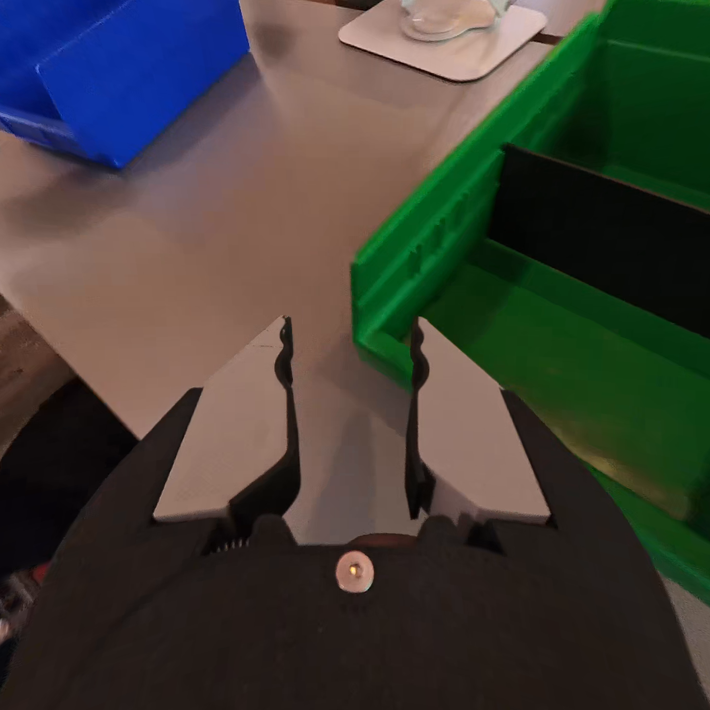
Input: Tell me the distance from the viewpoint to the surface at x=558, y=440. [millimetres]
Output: 77 mm
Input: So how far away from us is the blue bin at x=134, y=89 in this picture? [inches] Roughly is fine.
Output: 14 in
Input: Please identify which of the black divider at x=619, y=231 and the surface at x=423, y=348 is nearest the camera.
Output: The surface at x=423, y=348
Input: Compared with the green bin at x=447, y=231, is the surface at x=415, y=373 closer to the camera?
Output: Yes
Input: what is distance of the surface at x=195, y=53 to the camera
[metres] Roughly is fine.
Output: 0.39 m
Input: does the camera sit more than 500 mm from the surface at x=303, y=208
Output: No
